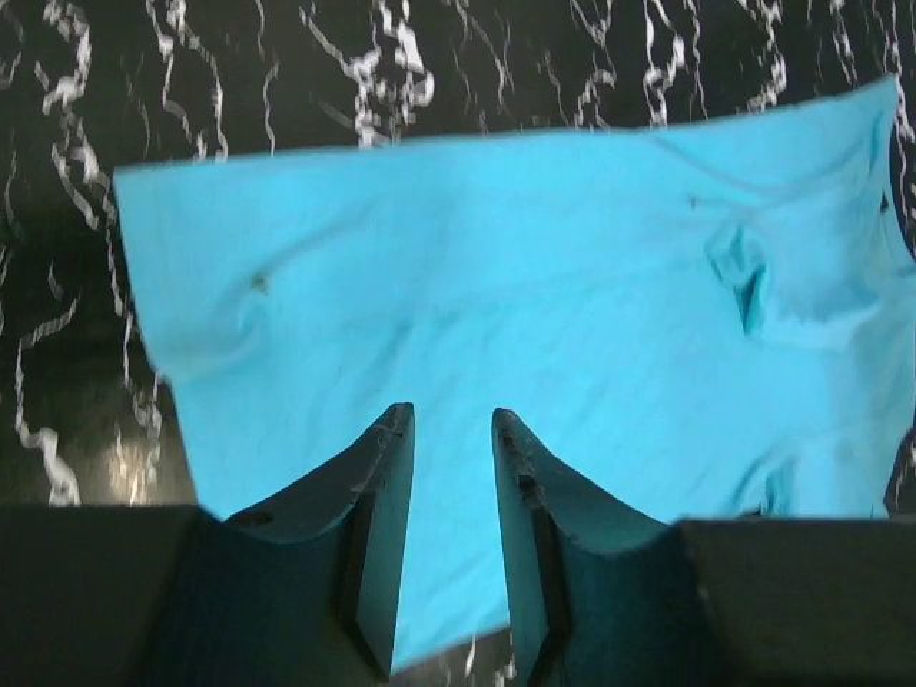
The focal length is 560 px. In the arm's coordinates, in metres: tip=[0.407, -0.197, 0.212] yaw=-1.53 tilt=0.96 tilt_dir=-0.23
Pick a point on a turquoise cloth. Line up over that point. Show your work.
Turquoise cloth: at (684, 299)
Where the gripper would land: (338, 395)
Gap right in the image ≈ 0.257 m
Gap up in the image ≈ 0.072 m
Image right, in the arm's axes = (cos(yaw), sin(yaw)) = (cos(-1.53), sin(-1.53)) = (0.041, -0.999)
Image up, in the arm's axes = (-sin(yaw), cos(yaw)) = (0.999, 0.041)
Move = gap right × image right + gap up × image up = 0.257 × (0.041, -0.999) + 0.072 × (0.999, 0.041) = (0.082, -0.254) m
New position = tip + move = (0.407, -0.197) + (0.082, -0.254) = (0.489, -0.451) m
Distance to move = √(0.082² + (-0.254)²) = 0.267 m
Lined up before the move (within 0.02 m)? 0.267 ≥ 0.02, so no
